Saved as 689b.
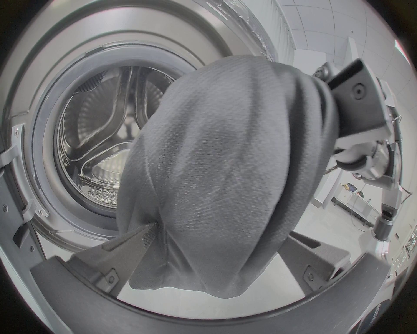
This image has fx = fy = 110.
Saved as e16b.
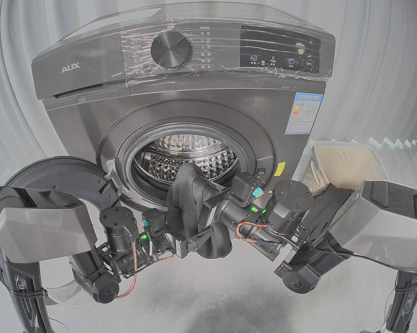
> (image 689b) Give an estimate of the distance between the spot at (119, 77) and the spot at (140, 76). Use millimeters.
Roughly 73 mm.
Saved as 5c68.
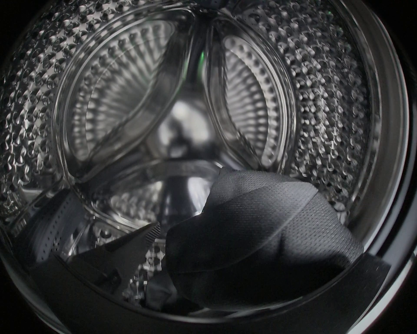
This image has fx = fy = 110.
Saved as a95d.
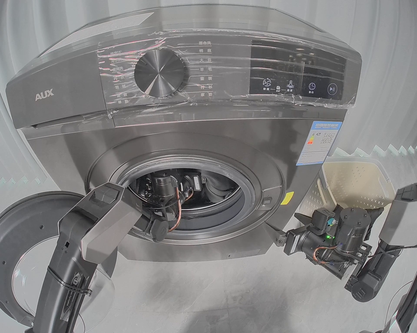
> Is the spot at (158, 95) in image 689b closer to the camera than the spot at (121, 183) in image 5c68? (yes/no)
No.
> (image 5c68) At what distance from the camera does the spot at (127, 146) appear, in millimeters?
Roughly 148 mm.
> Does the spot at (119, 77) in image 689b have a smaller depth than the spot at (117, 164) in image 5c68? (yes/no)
No.
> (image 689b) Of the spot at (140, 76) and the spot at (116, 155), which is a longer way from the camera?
The spot at (116, 155).
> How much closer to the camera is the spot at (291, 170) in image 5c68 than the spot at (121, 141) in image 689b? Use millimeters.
110 mm.
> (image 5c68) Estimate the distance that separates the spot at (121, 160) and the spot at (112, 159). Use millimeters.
Roughly 17 mm.
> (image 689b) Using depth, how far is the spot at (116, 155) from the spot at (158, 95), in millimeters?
Roughly 269 mm.
